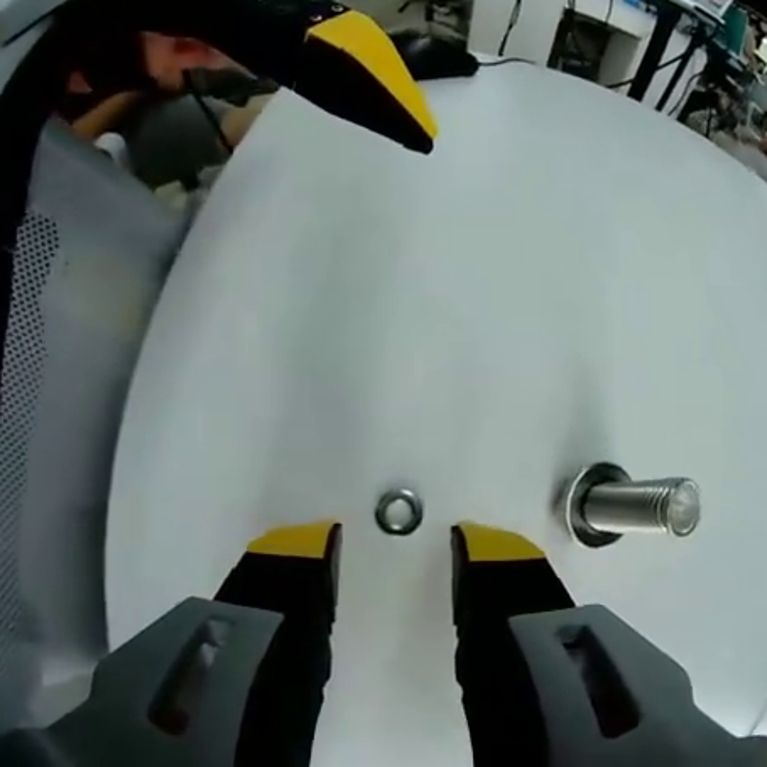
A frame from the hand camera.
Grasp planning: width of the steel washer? 1.8 cm.
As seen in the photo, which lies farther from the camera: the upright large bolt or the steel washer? The steel washer.
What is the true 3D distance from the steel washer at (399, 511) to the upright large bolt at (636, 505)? 8.8 cm.
